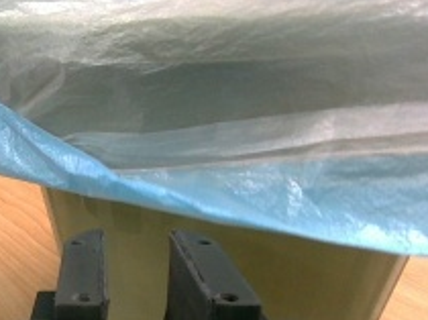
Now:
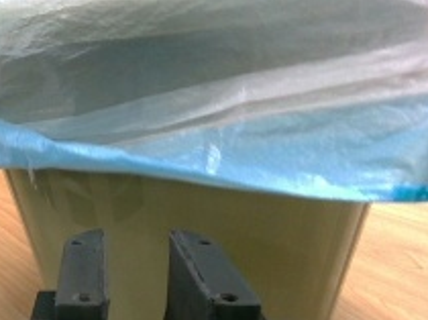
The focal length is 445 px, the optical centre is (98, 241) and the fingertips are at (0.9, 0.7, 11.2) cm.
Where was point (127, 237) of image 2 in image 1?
[154, 254]
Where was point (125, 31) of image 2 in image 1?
[213, 50]
